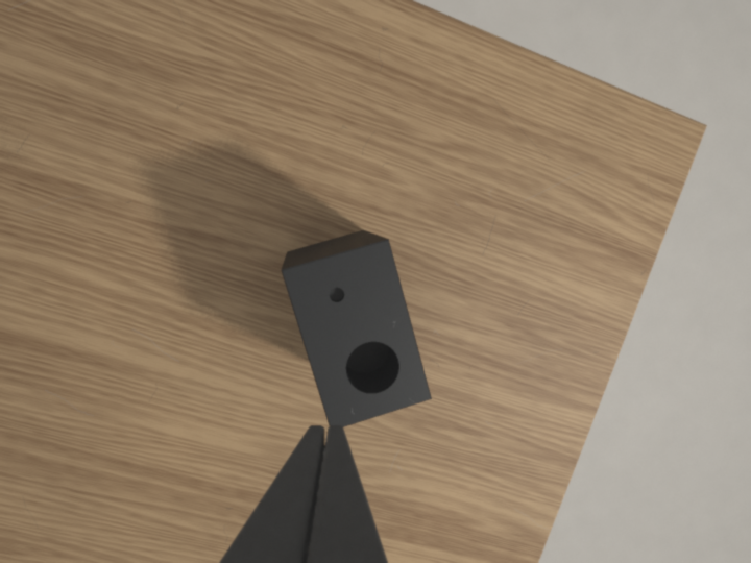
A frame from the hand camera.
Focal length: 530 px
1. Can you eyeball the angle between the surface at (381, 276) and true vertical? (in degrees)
90°
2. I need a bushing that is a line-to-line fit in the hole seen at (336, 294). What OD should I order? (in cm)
0.5 centimetres
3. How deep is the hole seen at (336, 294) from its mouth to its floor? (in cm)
0.4 centimetres
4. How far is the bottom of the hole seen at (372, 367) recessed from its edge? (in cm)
2.5 centimetres
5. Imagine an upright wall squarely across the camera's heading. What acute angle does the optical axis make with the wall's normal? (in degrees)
79°
